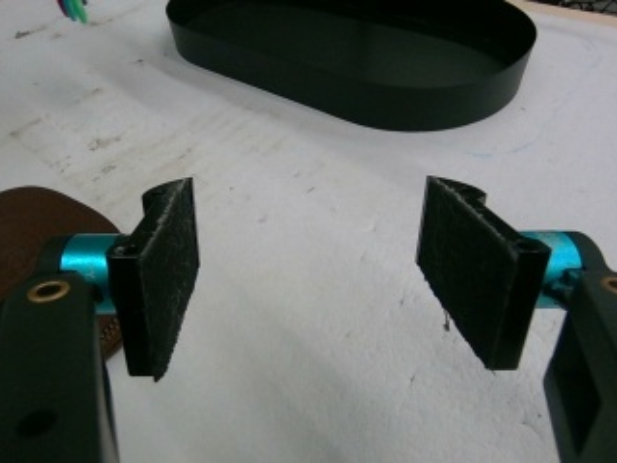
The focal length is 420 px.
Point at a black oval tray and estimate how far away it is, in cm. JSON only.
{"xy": [409, 64], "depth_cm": 30.4}
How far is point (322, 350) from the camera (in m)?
0.17
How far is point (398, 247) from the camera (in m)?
0.19
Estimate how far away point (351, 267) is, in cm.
19.0
